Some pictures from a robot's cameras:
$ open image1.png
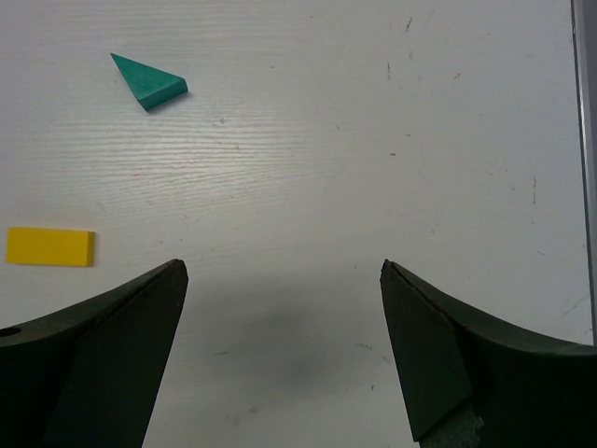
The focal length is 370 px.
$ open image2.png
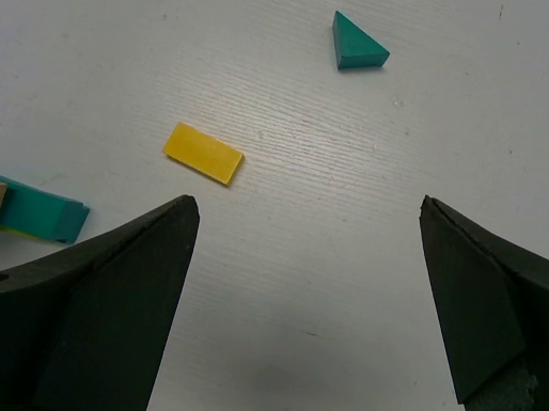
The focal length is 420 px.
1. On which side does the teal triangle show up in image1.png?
left
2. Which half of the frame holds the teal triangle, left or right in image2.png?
right
